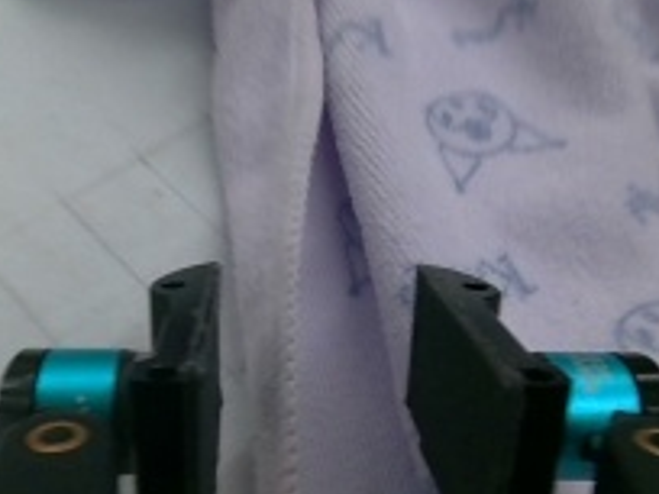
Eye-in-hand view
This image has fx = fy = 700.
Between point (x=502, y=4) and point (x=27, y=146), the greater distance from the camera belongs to point (x=502, y=4).
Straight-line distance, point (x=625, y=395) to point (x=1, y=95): thirteen centimetres.
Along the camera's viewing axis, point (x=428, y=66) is eighteen centimetres out.
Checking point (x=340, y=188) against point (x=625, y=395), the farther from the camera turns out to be point (x=340, y=188).
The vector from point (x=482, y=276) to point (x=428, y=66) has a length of seven centimetres.
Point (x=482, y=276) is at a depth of fourteen centimetres.
